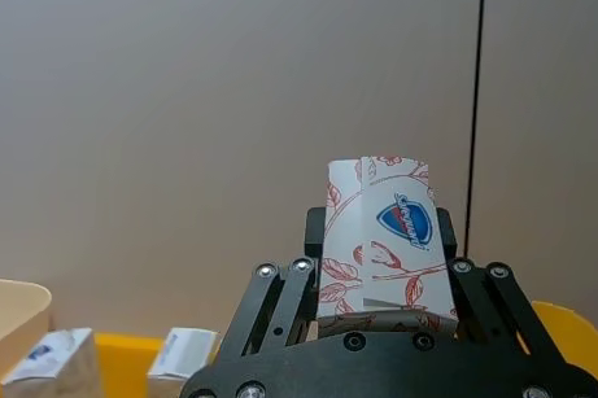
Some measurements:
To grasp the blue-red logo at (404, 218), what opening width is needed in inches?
Approximately 0.6 inches
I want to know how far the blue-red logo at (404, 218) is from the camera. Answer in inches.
Approximately 6.0 inches
